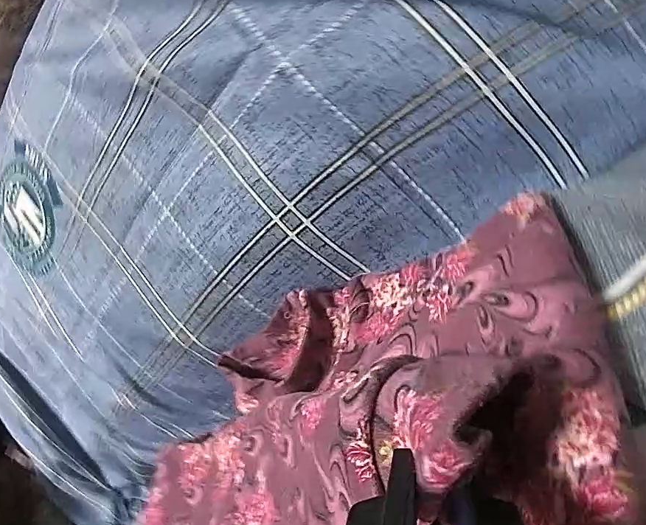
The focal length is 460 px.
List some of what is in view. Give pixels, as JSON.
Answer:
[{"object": "garment", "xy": [418, 400]}]

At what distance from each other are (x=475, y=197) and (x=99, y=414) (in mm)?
485

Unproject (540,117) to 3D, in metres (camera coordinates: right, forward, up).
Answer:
(0.108, 0.210, 0.081)

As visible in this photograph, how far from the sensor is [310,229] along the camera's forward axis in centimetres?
29.1

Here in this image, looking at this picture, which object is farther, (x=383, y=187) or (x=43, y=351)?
(x=43, y=351)

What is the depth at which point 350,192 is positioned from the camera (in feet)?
0.890

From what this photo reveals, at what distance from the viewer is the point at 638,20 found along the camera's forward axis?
166 millimetres

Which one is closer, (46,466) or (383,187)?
(383,187)

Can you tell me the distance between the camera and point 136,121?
315 mm

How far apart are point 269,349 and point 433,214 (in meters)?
0.156

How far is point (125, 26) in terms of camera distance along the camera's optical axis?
11.25 inches

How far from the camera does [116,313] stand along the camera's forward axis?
0.400 meters

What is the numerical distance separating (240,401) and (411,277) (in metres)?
0.181

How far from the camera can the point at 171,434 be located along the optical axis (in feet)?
1.451

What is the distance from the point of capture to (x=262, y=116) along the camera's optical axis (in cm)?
27.4

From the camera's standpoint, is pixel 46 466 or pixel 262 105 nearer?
pixel 262 105

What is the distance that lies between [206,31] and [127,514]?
0.599m

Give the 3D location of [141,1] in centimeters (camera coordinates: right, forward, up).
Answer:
(-14.1, 27.2, 19.2)
